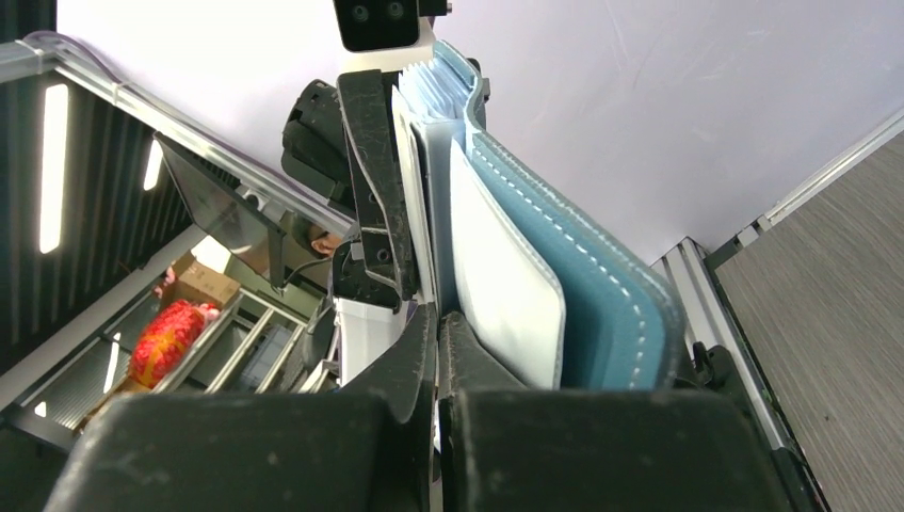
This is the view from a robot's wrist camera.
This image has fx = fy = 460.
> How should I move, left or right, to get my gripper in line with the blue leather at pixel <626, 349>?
right
